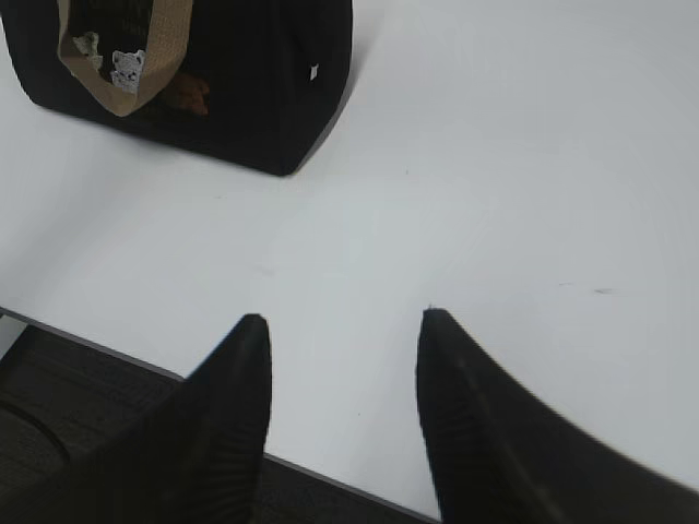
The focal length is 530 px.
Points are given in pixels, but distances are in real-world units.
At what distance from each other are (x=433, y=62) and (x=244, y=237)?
272 millimetres

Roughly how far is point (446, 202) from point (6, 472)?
116.3cm

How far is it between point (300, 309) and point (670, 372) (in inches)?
9.78

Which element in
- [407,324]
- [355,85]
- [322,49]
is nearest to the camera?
[407,324]

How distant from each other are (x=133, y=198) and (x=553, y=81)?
1.318 feet

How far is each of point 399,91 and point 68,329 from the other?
34.7cm

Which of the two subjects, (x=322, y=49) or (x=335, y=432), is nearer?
(x=335, y=432)

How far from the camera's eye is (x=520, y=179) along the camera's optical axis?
452mm

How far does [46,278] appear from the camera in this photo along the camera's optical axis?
38.8 cm

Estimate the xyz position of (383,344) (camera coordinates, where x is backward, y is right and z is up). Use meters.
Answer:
(-0.363, 0.022, -0.069)

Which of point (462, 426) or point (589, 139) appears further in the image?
point (589, 139)

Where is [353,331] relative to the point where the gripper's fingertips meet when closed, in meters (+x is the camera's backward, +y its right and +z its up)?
(-0.248, 0.002, -0.036)

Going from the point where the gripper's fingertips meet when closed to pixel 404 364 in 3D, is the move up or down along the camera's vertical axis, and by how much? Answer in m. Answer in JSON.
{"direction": "down", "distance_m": 0.055}

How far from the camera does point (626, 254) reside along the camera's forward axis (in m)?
0.408

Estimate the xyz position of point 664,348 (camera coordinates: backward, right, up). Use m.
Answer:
(-0.364, 0.211, -0.072)

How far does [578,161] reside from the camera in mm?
464

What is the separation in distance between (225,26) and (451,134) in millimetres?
216

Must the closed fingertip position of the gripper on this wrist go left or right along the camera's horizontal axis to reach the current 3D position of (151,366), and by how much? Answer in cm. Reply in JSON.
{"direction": "left", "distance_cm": 13.0}

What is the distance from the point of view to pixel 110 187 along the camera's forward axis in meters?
0.440

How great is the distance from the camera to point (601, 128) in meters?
0.488

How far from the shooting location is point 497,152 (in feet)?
1.541

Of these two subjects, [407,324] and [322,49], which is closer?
[407,324]

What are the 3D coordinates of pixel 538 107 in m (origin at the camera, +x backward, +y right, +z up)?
(-0.503, 0.175, 0.126)

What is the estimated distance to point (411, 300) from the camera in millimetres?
383

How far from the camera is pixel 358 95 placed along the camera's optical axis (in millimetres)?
510

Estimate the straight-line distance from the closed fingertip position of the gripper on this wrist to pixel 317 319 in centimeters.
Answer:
25.5

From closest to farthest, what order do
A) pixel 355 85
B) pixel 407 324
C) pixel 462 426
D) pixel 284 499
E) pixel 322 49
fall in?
pixel 462 426, pixel 407 324, pixel 322 49, pixel 355 85, pixel 284 499
